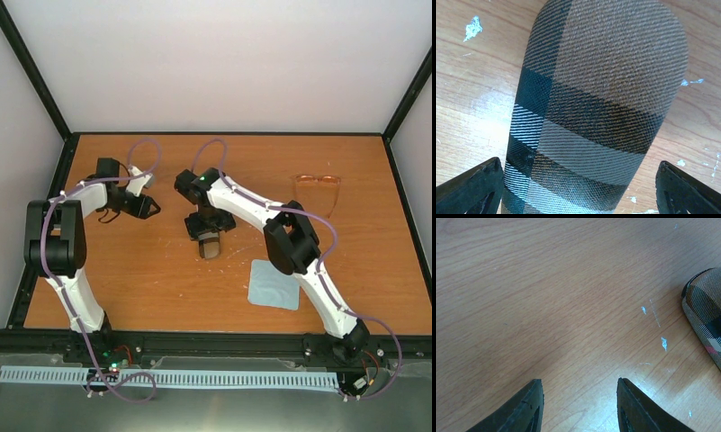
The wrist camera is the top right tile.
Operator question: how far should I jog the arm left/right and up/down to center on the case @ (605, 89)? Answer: right by 0.9 cm; up by 4.9 cm
